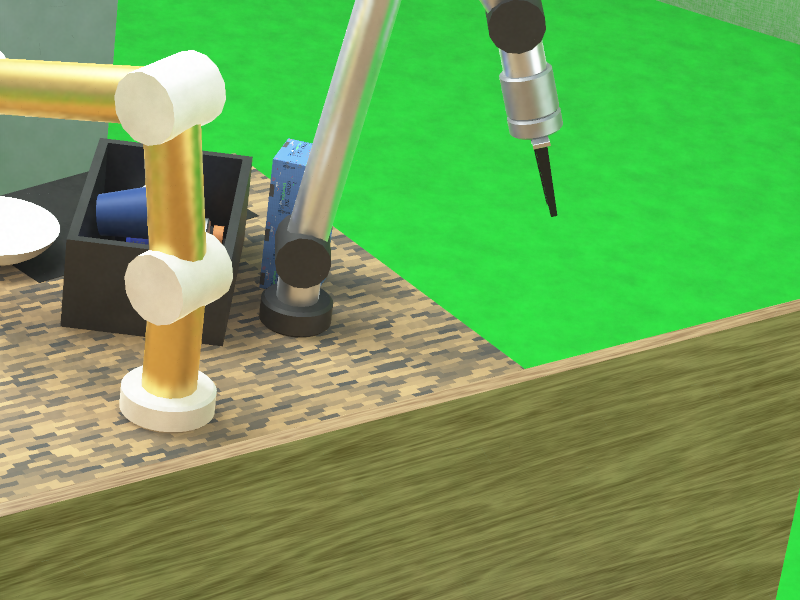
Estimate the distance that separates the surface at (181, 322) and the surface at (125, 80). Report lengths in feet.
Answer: 1.0ft
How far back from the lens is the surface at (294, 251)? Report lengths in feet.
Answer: 11.1ft
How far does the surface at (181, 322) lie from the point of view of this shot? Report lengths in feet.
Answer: 10.4ft
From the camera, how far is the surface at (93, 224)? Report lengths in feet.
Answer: 11.6ft
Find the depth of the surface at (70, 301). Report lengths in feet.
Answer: 11.1ft
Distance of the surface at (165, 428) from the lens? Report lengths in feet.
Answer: 10.5ft
